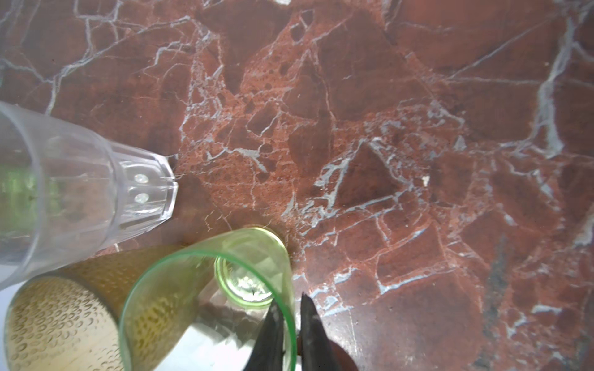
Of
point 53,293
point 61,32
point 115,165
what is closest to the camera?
point 53,293

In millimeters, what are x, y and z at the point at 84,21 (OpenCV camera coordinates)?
(-189, -143, 193)

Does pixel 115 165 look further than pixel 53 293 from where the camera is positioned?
Yes

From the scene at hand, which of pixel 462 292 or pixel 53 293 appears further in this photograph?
pixel 462 292

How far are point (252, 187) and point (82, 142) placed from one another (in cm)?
10.0

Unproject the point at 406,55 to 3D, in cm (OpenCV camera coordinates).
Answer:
(7.9, -8.2, 14.0)

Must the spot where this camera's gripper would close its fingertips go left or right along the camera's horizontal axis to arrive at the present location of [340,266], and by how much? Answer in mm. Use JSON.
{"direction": "right", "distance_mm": 36}

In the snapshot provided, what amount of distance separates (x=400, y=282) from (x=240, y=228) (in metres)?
0.12

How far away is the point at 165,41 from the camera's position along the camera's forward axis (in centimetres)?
17.6

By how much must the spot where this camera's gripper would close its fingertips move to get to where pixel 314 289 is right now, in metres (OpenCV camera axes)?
(0.017, 0.020, 0.060)

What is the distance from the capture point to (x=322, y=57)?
0.497ft

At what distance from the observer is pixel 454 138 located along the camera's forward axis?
136mm

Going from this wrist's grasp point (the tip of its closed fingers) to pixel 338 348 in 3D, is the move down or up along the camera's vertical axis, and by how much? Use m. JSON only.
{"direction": "down", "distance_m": 0.059}

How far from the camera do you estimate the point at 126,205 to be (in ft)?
0.44

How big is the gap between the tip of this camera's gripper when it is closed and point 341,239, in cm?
6.8

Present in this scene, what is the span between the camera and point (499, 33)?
13.0 centimetres

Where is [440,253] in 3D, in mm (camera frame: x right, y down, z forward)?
(100, 41, 138)

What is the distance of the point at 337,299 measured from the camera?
0.15 metres

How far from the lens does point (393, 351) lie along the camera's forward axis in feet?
0.47

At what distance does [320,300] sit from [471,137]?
0.473 ft

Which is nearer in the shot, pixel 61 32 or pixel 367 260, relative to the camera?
pixel 367 260

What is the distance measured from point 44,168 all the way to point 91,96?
0.15m

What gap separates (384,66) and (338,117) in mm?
44

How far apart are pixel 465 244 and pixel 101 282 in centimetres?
20.8

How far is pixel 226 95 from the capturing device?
166mm

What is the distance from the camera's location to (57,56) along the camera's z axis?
20.0 centimetres

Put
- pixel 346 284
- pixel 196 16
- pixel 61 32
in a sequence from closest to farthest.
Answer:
pixel 346 284, pixel 196 16, pixel 61 32
